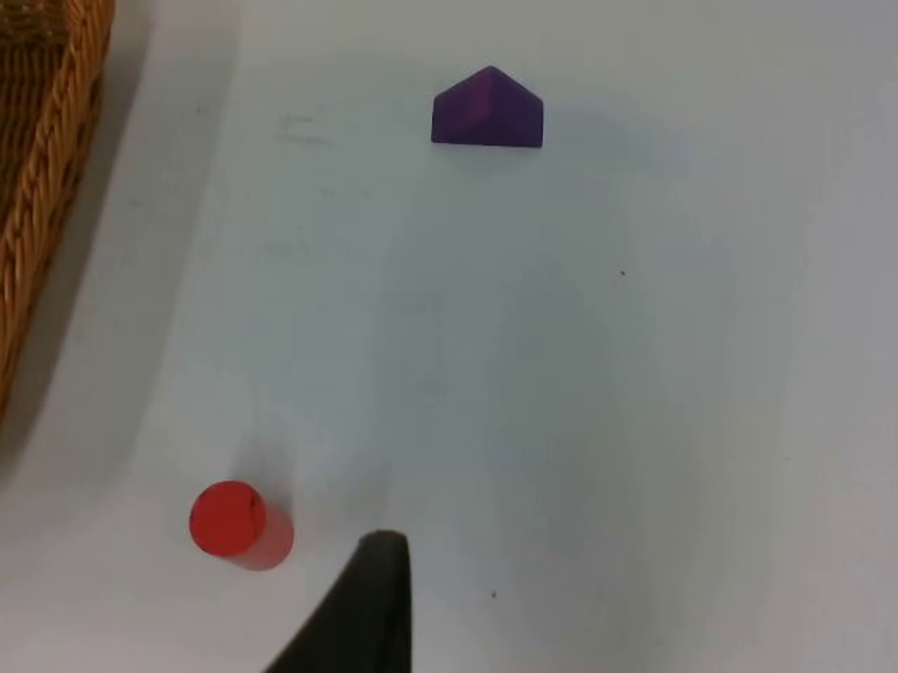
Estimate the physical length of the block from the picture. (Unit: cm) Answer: 5.8
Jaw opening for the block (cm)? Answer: 4.1
